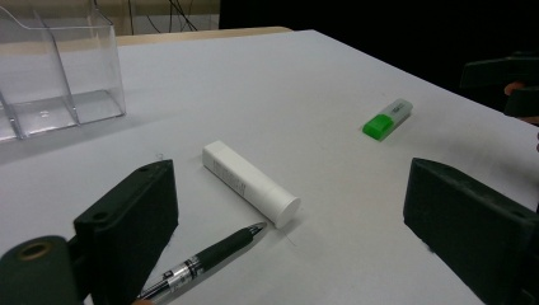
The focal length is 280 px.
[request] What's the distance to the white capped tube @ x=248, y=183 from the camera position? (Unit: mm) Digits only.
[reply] 204
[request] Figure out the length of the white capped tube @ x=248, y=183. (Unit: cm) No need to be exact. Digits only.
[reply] 9
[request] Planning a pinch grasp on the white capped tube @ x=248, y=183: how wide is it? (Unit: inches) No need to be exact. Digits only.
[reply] 1
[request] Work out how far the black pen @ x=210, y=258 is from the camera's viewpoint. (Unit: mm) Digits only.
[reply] 165
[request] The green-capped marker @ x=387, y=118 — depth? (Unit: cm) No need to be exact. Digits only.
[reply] 34
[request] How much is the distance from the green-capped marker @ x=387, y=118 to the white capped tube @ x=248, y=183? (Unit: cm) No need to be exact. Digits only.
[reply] 22
